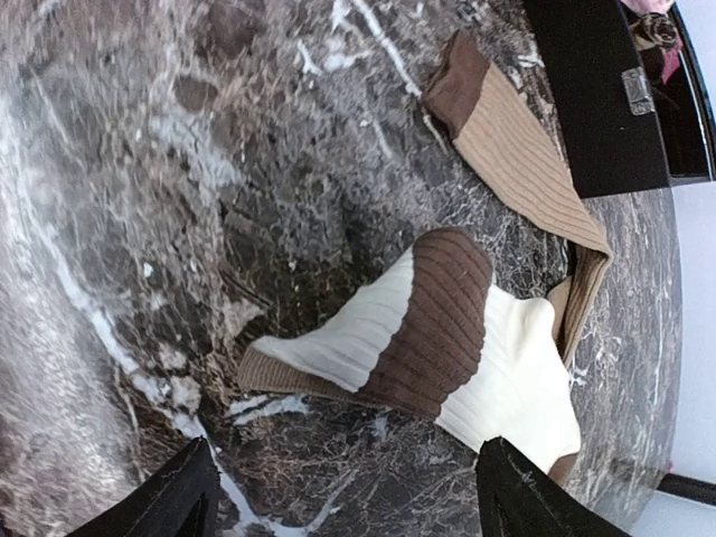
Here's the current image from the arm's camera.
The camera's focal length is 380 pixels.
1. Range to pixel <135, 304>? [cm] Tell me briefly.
Close to 11.6 centimeters.
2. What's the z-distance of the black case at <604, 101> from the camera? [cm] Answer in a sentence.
That's 20.2 centimeters.
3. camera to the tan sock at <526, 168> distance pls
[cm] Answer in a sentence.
It's 20.3 centimeters away.
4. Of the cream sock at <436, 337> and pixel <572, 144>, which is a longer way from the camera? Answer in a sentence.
My answer is pixel <572, 144>.
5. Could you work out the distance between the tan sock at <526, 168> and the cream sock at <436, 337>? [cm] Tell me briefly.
Just about 12.9 centimeters.
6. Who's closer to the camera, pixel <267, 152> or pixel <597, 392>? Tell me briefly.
Looks like pixel <267, 152>.
